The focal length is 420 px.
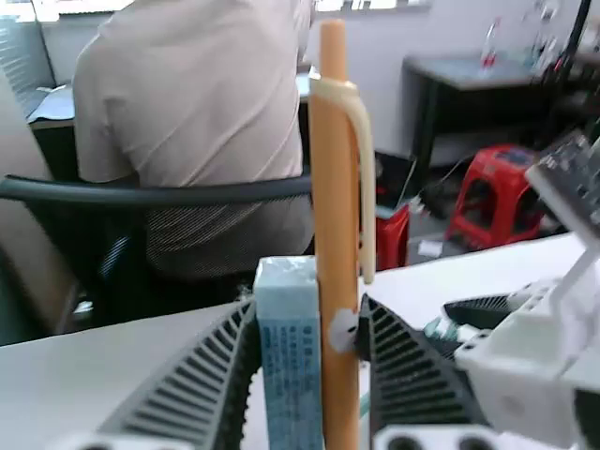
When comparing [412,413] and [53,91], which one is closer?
[412,413]

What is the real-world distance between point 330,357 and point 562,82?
6.993ft

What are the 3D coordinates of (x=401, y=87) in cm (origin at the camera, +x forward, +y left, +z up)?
(226.3, -54.2, 73.6)

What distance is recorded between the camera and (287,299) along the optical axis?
0.109m

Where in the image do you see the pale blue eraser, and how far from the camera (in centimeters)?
(286, 361), 11.5 centimeters

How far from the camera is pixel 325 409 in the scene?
12.0 cm

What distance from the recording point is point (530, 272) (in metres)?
0.614

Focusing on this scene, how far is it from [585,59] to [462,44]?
60.5cm

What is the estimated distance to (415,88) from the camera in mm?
2279

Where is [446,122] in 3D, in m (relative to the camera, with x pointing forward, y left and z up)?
(2.106, -0.728, 0.513)

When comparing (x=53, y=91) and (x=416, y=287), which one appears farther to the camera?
(x=53, y=91)

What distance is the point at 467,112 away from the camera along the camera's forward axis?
2079mm

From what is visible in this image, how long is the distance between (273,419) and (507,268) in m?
0.589

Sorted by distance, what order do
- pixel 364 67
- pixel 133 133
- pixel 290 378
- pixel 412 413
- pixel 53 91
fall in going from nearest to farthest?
pixel 412 413, pixel 290 378, pixel 133 133, pixel 53 91, pixel 364 67

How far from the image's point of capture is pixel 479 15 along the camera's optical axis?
214.4 cm

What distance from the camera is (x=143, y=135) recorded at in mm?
577

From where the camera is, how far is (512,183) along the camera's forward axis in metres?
1.625

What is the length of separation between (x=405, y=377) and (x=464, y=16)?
2.451m
